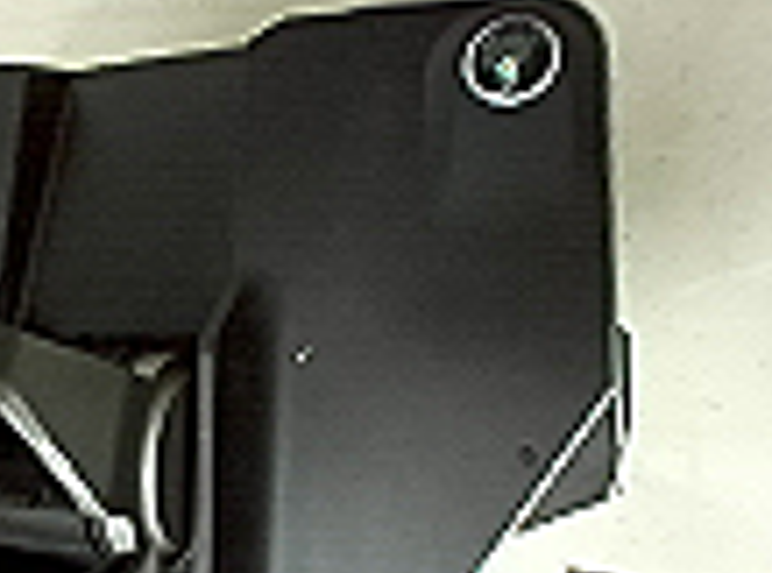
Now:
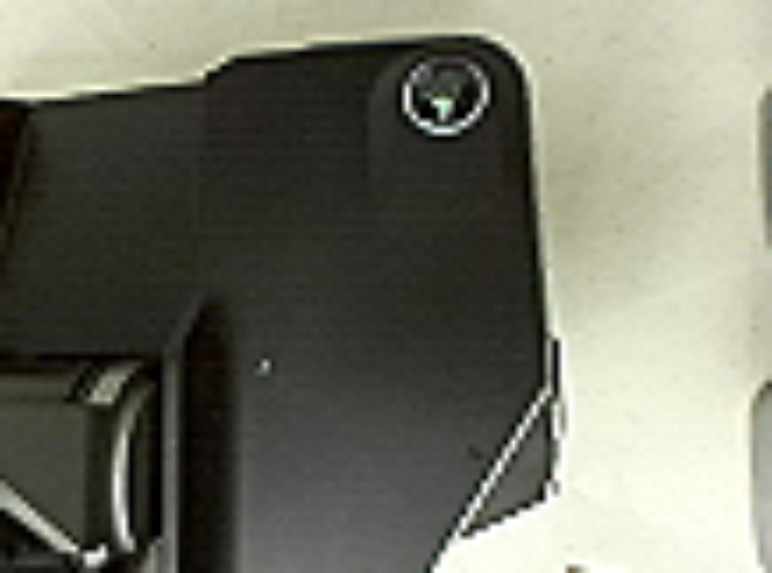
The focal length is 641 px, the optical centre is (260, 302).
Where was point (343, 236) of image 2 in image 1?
[393, 218]
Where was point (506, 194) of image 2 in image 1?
[578, 172]
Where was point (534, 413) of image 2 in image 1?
[597, 415]
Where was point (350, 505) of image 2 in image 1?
[393, 505]
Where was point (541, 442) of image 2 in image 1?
[604, 443]
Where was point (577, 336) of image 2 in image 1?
[653, 315]
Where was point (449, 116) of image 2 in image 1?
[515, 85]
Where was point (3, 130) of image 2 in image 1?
[42, 102]
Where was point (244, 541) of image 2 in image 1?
[282, 535]
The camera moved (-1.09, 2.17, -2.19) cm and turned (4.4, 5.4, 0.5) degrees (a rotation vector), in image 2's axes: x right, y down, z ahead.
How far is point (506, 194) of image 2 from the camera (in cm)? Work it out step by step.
In image 1: (578, 172)
Lens distortion: small
Corrected for the turn = (578, 172) rotated by (-4.4, -5.4, -0.5) degrees = (502, 224)
Parallax in y = 224 - 194 = 30 px
Pixels from centre = 224 - 302 = -78 px
Depth = (focal length * move down - pixels from centre * move ahead) / parallax = (641 * 2.17 - (-78) * (-2.19)) / 30 = (1390.97 - 170.82) / 30 = 1220.15 / 30 = 40.7 cm
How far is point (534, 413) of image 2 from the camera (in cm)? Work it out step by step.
In image 1: (597, 415)
Lens distortion: small
Corrected for the turn = (597, 415) rotated by (-4.4, -5.4, -0.5) degrees = (529, 458)
Parallax in y = 458 - 413 = 45 px
Pixels from centre = 458 - 302 = 156 px
Depth = (focal length * move down - pixels from centre * move ahead) / parallax = (641 * 2.17 - 156 * (-2.19)) / 45 = (1390.97 - (-341.64)) / 45 = 1732.61 / 45 = 38.5 cm
